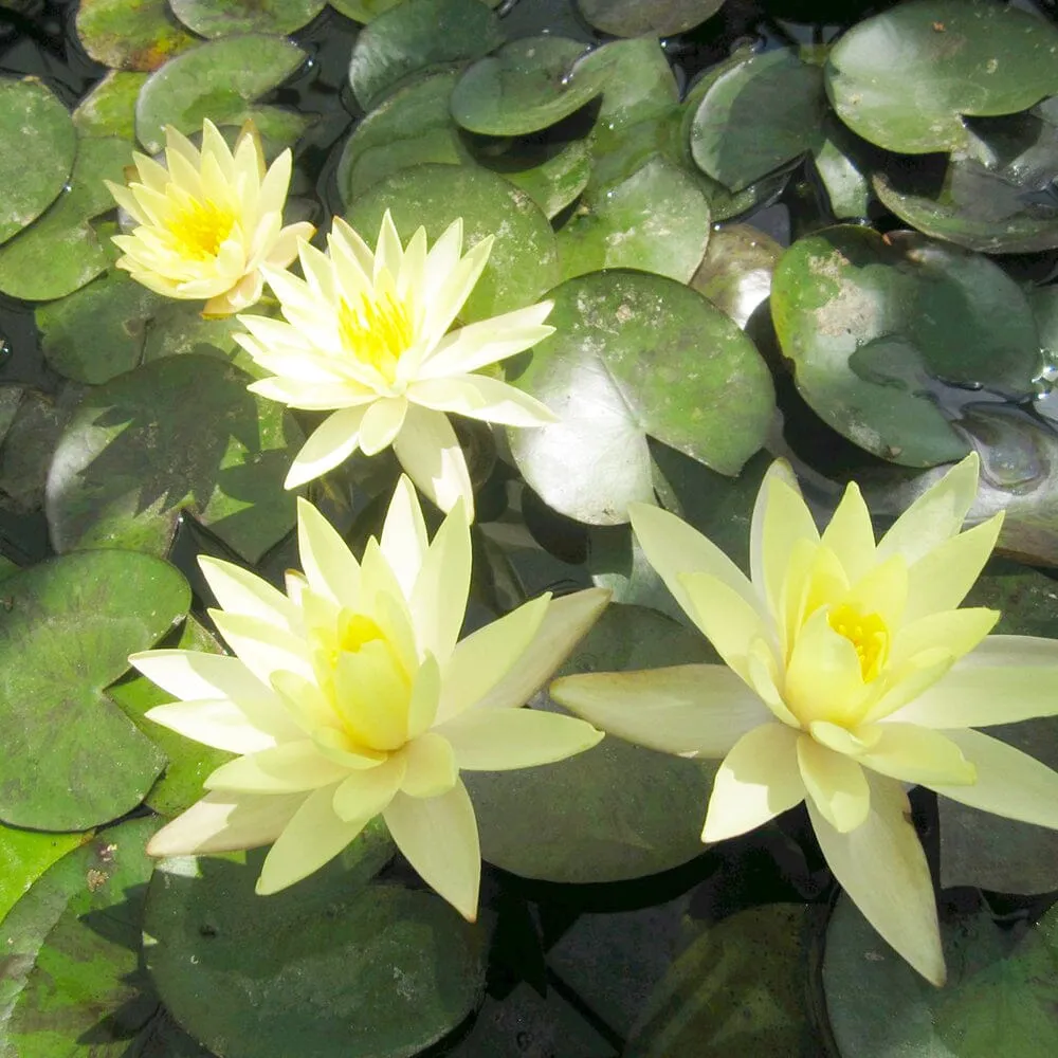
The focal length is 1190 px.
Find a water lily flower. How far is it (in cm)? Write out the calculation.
Position in the image: (362, 701)
Edges: (150, 841), (607, 596)
Size in pixels = √((607 − 150)² + (841 − 596)²) = 519 px
True size ≈ 12.7 cm
Distance from the camera = focal length × true size / size in pixels = 1190 × 12.7 / 519 = 29.1 cm
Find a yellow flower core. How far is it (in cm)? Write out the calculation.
Position in the image: (377, 331)
Edges: (360, 299), (396, 377)
Size in pixels = √((396 − 360)² + (377 − 299)²) = 86 px
True size ≈ 2.5 cm
Distance from the camera = focal length × true size / size in pixels = 1190 × 2.5 / 86 = 34.6 cm
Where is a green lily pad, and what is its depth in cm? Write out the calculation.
Position in the image: (601, 781)
Edges: (550, 880), (679, 626)
Size in pixels = √((679 − 550)² + (880 − 626)²) = 285 px
True size ≈ 7.7 cm
Distance from the camera = focal length × true size / size in pixels = 1190 × 7.7 / 285 = 32.2 cm
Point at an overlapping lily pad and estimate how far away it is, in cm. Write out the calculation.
Position in the image: (636, 393)
Edges: (522, 471), (733, 325)
Size in pixels = √((733 − 522)² + (471 − 325)²) = 257 px
True size ≈ 8.1 cm
Distance from the camera = focal length × true size / size in pixels = 1190 × 8.1 / 257 = 37.5 cm
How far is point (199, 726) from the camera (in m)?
0.29
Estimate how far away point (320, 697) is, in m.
0.28
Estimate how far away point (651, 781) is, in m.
0.32
